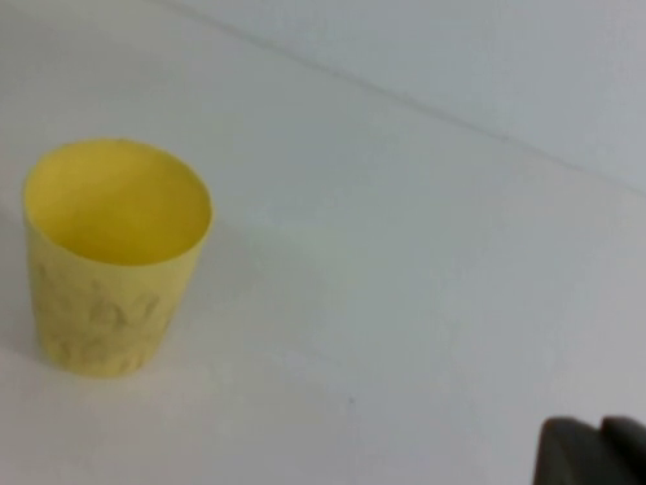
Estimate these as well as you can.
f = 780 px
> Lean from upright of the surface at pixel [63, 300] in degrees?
8 deg.
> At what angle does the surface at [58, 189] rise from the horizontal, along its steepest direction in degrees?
82 deg.
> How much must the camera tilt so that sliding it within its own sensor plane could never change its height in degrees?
49 deg.
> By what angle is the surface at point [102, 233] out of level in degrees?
82 deg.
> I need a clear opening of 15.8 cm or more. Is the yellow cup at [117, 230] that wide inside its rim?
No.
